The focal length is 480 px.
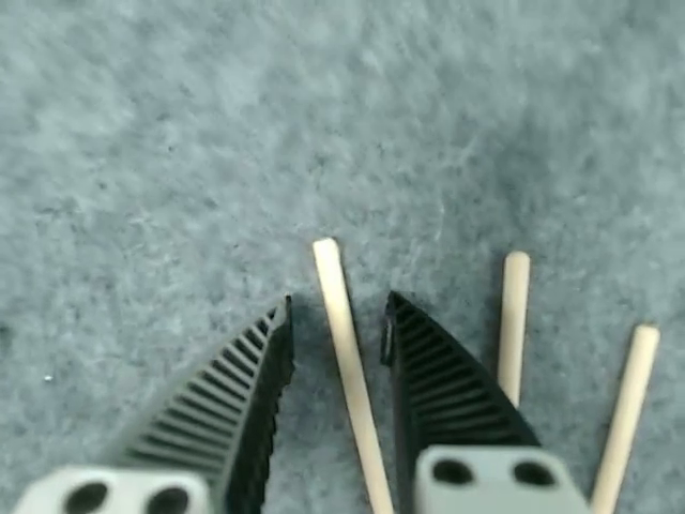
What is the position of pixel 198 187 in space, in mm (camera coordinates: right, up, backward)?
(-34, 17, -117)

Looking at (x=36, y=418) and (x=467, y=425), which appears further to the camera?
(x=36, y=418)

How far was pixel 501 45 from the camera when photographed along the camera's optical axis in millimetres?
110

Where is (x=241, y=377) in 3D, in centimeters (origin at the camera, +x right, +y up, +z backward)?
(-2.0, -2.4, -9.8)

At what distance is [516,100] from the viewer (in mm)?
113

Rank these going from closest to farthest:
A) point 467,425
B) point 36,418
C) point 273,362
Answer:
1. point 467,425
2. point 273,362
3. point 36,418

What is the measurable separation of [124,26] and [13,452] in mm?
117

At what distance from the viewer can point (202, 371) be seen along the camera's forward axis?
9.9 centimetres

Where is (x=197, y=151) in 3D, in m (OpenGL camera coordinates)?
(-0.034, 0.026, -0.115)

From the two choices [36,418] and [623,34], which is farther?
[36,418]

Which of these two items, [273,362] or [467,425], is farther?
[273,362]

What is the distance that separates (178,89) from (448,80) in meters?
0.062

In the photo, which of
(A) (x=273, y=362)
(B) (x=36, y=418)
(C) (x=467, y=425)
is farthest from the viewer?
(B) (x=36, y=418)

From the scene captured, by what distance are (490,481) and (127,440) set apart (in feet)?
0.198

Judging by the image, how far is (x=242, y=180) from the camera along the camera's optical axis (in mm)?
117

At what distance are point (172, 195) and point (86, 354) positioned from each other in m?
0.049

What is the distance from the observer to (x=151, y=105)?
113 millimetres

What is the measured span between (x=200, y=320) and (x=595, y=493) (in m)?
0.121

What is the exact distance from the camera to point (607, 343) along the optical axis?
129 mm

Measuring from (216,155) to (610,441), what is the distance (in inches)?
5.12

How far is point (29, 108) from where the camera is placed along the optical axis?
0.113 m

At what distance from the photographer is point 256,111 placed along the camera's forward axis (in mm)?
113

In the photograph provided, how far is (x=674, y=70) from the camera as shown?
0.364 ft
